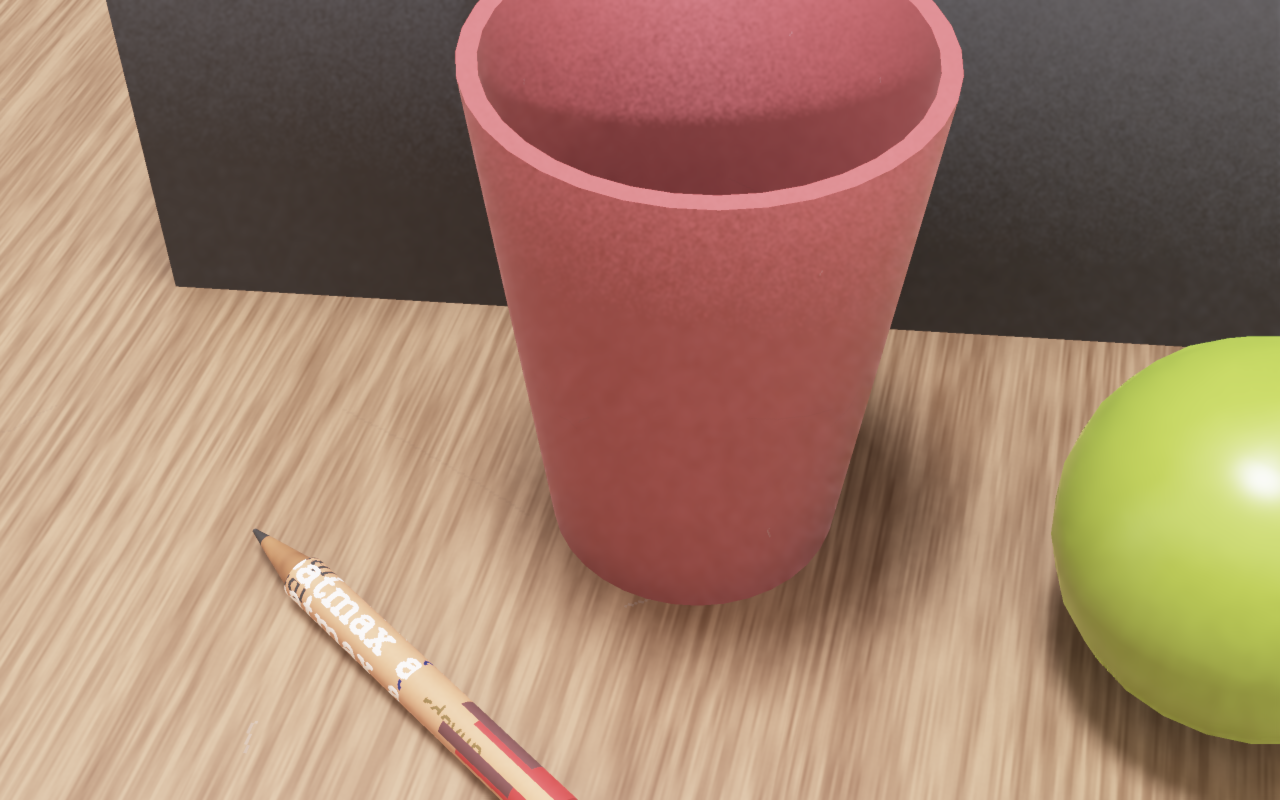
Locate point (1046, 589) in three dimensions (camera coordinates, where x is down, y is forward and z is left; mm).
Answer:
(32, 297, -69)

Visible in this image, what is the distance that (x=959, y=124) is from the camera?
30.8cm

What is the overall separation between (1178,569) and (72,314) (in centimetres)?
21.6

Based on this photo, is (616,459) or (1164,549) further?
(616,459)

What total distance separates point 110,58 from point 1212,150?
0.247 metres

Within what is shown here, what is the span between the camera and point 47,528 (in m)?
0.306

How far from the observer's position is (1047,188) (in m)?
0.316

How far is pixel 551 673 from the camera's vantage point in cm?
28.4

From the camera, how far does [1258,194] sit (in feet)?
1.026

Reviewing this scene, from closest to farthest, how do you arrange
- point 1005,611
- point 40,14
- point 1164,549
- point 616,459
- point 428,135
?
1. point 1164,549
2. point 616,459
3. point 1005,611
4. point 428,135
5. point 40,14

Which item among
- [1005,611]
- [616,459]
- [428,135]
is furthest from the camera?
[428,135]

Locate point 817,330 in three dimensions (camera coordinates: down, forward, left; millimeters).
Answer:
(-10, 245, -25)

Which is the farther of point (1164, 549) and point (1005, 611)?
point (1005, 611)

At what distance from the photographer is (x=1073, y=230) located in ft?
1.056

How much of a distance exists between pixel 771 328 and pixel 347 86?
0.111 meters

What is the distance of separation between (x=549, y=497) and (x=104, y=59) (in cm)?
17.4

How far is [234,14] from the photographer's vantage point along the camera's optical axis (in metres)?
0.305

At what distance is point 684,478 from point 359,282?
10.7 cm

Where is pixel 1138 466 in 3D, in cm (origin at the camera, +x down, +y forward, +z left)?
(0.9, 25.1, -7.1)

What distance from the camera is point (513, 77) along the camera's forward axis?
0.865 ft

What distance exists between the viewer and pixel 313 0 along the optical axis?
0.301 m

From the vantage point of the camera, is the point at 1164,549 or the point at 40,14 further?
the point at 40,14

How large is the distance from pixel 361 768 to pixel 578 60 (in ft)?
0.377
